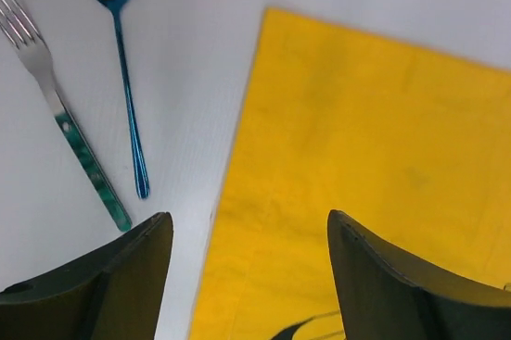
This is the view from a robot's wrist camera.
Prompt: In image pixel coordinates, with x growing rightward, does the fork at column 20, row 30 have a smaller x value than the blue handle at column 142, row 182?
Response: Yes

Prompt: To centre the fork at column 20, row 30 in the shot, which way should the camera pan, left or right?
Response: Left

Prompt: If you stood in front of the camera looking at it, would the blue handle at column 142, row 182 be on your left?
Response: No

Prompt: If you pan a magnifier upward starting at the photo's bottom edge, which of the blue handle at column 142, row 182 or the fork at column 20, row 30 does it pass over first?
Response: The blue handle

